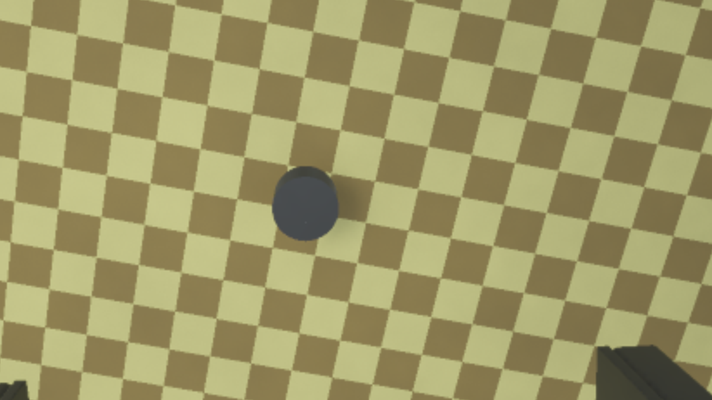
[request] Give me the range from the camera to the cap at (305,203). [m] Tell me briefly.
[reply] The depth of the cap at (305,203) is 0.286 m.
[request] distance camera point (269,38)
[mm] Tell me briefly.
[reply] Measured from the camera, point (269,38) is 287 mm away.
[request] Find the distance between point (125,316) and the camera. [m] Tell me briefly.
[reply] Point (125,316) sits 0.316 m from the camera.
